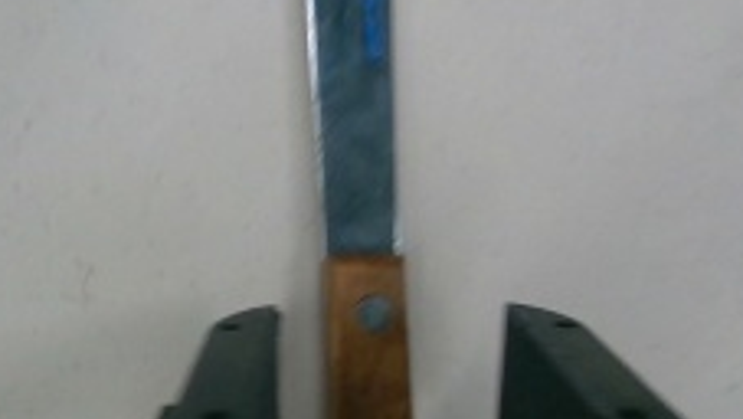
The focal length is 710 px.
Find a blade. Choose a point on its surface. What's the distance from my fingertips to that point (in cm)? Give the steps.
Where the fingertips would meet: pixel (394, 361), depth ≈ 11.4 cm
Blade: pixel (342, 47), depth ≈ 11.8 cm
Ahead = object depth - fingertip depth = 11.8 - 11.4 = 0.4 cm
Right of the fingertips ≈ -0.8 cm
Down from the fingertips ≈ -5.2 cm
Distance = √(ahead² + right² + down²) = √(0.4² + (-0.8)² + (-5.2)²) = 5.3 cm
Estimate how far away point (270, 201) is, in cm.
12.1
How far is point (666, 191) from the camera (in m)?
0.139
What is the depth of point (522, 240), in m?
0.131
